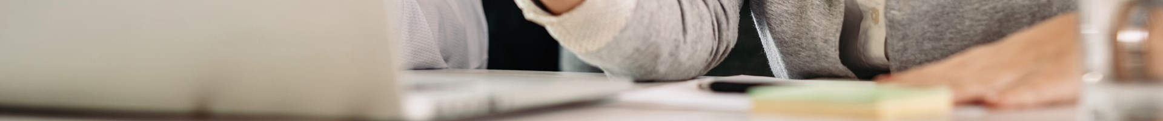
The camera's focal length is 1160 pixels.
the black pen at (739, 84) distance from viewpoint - 44.4 inches.
